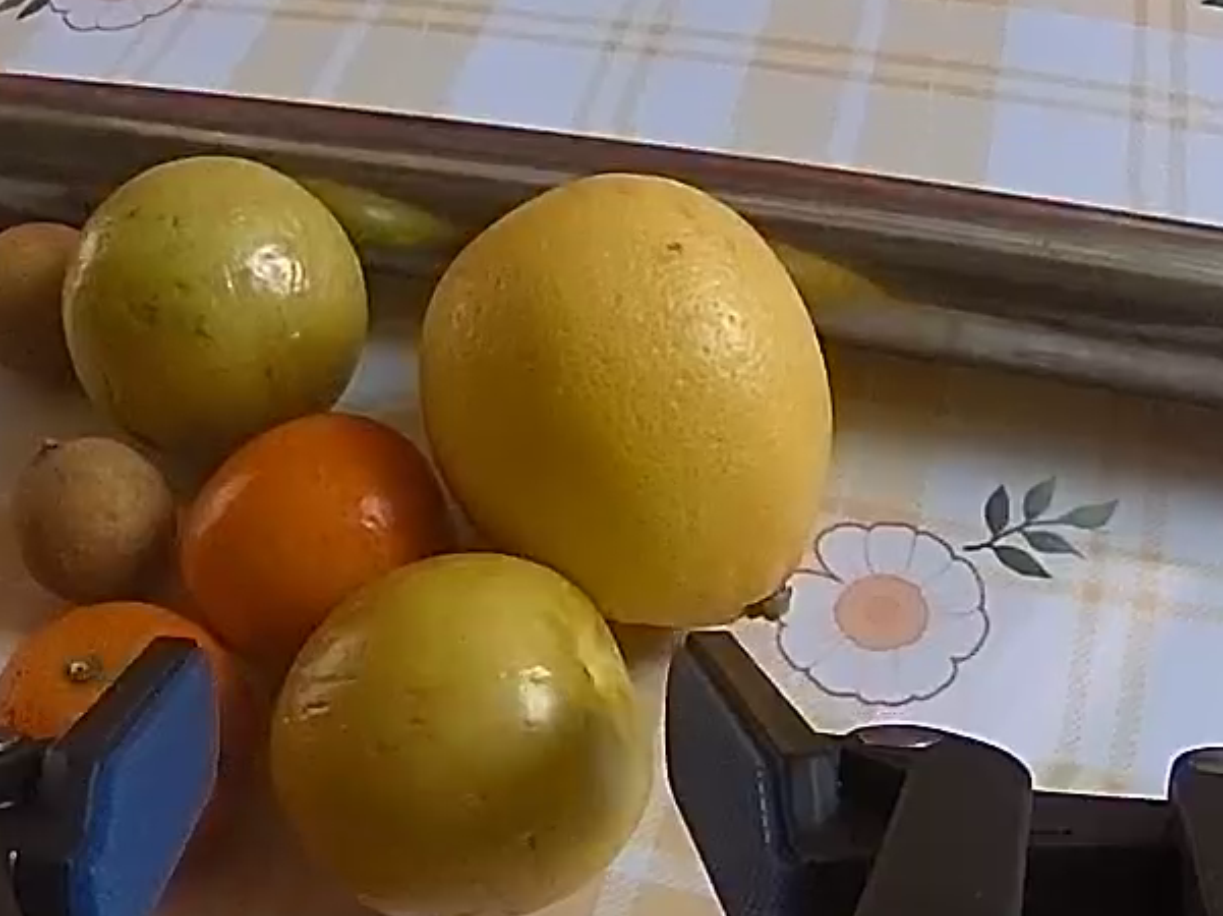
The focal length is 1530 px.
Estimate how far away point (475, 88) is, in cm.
29.9
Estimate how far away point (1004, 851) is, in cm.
7.9
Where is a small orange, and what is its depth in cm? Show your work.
Location: (312, 509)
Endpoints: (195, 606), (416, 446)
Size in pixels = sqrt((416 - 195)**2 + (606 - 446)**2) = 273 px
Physical size ~ 3.8 cm
Distance = focal length * physical size / size in pixels = 1530 * 3.8 / 273 = 21.3 cm
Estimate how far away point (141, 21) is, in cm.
33.5
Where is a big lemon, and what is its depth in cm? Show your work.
Location: (617, 345)
Endpoints: (446, 269), (819, 510)
Size in pixels = sqrt((819 - 446)**2 + (510 - 269)**2) = 444 px
Physical size ~ 5.9 cm
Distance = focal length * physical size / size in pixels = 1530 * 5.9 / 444 = 20.3 cm
